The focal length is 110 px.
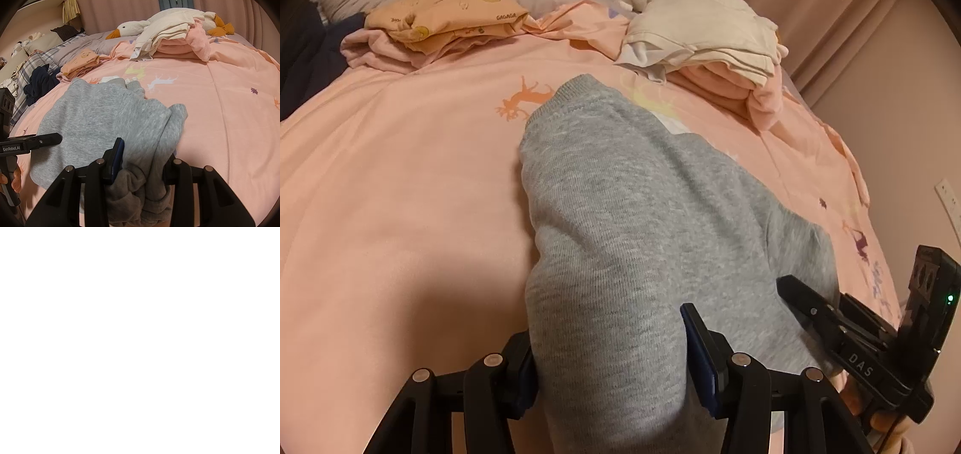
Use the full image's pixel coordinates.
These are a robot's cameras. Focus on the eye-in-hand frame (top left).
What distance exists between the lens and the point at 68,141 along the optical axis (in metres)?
0.13

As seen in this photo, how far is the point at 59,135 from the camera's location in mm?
130

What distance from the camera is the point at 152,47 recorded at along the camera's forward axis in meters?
0.30

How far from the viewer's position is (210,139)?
0.12 m

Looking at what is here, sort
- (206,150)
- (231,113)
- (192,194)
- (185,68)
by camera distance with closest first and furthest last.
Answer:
(192,194) → (206,150) → (231,113) → (185,68)

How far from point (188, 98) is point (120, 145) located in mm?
150

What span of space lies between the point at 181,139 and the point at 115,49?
0.46 metres

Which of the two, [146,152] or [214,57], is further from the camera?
[214,57]

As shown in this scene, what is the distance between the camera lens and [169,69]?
26.7 cm

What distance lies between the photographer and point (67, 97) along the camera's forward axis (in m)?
0.17

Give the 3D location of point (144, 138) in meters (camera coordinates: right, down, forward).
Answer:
(0.003, 0.021, 0.092)

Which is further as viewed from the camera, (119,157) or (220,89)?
(220,89)

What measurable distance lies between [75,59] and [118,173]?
0.49 meters

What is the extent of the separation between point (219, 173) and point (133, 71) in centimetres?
30.7

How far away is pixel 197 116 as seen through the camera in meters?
0.15

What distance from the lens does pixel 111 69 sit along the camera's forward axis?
33.8cm

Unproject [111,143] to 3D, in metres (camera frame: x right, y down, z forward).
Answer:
(-0.035, 0.035, 0.122)
